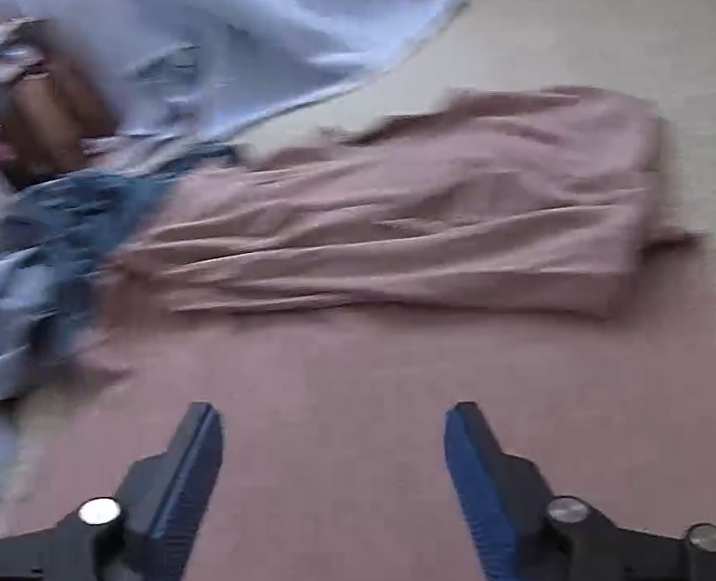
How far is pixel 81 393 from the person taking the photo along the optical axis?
45.8 cm

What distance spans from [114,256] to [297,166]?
0.247 meters

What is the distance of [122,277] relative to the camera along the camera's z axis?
0.483m

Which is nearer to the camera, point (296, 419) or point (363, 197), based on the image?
point (296, 419)

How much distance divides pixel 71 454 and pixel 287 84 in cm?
69.3

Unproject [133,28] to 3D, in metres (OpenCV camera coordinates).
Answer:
(-0.527, -0.621, 0.989)

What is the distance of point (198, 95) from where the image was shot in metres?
0.944

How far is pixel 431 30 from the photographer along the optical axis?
805 mm

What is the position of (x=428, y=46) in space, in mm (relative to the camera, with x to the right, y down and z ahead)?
(120, -405, 760)

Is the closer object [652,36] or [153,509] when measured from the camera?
[153,509]

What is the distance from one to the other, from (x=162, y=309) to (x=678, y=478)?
0.450 meters

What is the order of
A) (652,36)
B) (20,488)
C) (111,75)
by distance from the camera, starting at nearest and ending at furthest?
(20,488) < (652,36) < (111,75)

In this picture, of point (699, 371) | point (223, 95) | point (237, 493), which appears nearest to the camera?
point (699, 371)

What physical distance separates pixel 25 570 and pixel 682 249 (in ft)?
1.211

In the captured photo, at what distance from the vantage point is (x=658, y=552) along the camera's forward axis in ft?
0.219

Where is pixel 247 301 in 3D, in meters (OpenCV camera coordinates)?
(-0.094, 0.010, 0.422)

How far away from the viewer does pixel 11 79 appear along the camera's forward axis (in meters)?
1.198

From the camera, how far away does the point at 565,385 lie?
264mm

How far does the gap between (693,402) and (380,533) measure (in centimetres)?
18.1

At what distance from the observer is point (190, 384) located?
0.391 m

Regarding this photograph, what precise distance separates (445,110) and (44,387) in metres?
0.557

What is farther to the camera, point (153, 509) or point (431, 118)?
point (431, 118)

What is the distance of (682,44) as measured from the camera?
468mm
